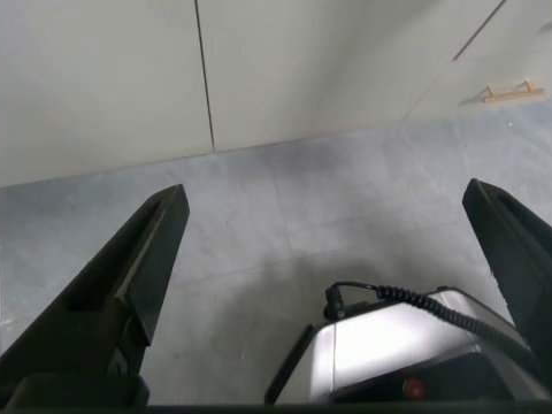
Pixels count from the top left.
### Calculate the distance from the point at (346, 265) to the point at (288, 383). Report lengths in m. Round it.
They're about 0.34 m apart.

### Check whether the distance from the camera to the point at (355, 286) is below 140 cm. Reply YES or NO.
YES.

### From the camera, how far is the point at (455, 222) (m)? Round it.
Roughly 0.87 m.

